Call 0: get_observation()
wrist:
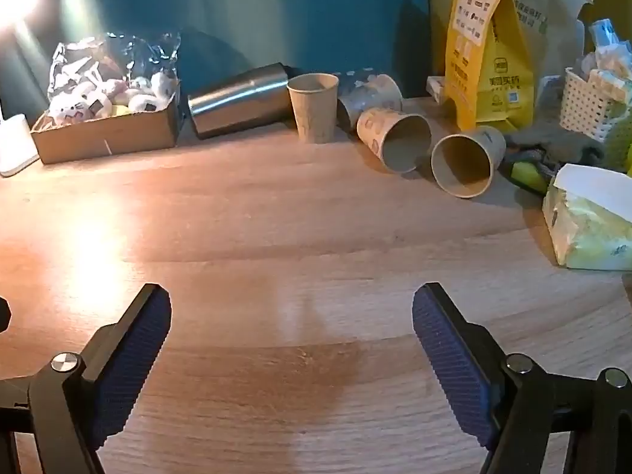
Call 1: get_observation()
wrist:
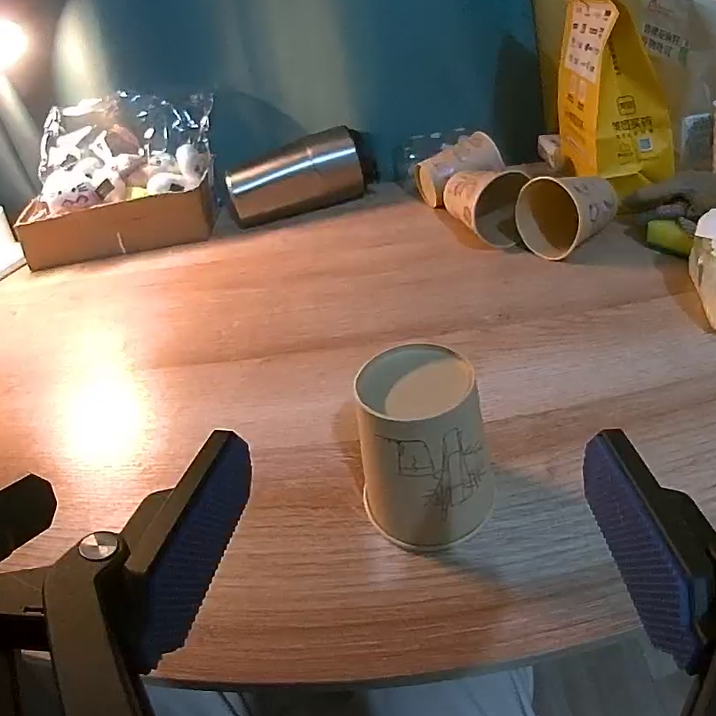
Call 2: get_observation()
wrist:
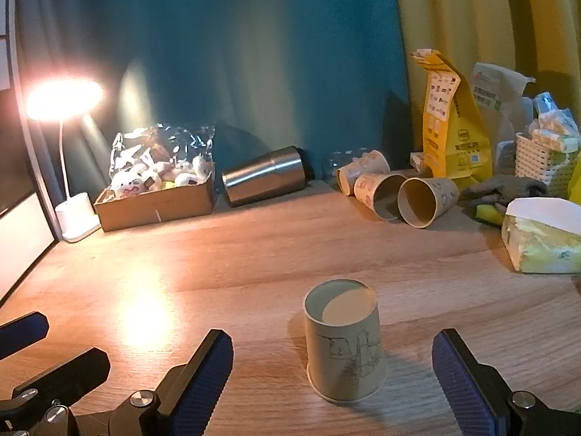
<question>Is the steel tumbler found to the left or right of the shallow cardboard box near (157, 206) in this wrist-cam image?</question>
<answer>right</answer>
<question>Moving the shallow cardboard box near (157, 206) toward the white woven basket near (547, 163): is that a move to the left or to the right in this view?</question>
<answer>right</answer>
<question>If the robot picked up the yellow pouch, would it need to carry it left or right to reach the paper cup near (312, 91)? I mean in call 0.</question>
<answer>left</answer>
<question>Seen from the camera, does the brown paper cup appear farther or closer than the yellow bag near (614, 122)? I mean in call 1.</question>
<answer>closer</answer>
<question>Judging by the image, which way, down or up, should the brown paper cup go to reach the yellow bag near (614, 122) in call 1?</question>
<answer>up</answer>
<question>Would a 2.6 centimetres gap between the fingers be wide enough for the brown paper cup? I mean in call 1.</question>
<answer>No.</answer>
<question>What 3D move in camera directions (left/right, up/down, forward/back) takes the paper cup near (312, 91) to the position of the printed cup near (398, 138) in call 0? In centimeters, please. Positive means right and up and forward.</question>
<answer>+10.2, -6.4, -3.8</answer>
